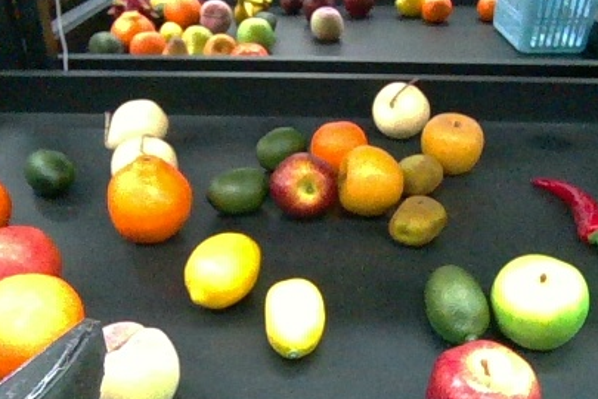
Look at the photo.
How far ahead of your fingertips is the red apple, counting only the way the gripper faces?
21.8 cm in the pointing direction.
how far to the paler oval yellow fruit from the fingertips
I'd put it at 43.7 cm.
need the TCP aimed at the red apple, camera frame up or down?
Go down.
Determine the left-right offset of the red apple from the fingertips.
11.7 cm right or so.
